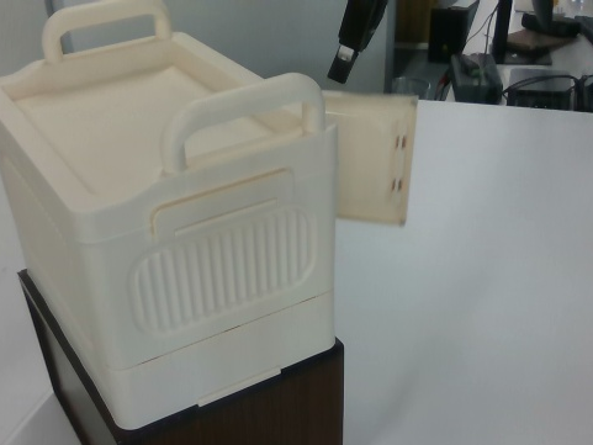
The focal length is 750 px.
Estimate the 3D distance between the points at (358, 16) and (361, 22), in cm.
0.8
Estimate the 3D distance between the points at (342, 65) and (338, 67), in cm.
0.5
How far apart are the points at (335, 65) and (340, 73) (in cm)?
1.0
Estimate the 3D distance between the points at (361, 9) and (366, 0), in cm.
1.1
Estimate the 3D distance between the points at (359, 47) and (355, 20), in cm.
4.2
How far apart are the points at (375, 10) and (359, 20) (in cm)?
3.6
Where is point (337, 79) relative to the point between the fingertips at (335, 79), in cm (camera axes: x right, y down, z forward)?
0.1, 0.2, -0.7
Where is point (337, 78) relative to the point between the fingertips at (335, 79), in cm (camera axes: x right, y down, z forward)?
0.1, 0.1, -0.8
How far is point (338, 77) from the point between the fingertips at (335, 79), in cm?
0.8
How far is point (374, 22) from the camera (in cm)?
83.6
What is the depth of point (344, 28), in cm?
82.6
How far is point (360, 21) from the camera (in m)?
0.810
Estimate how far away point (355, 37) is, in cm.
83.2
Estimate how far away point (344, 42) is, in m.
0.846
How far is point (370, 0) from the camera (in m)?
0.791
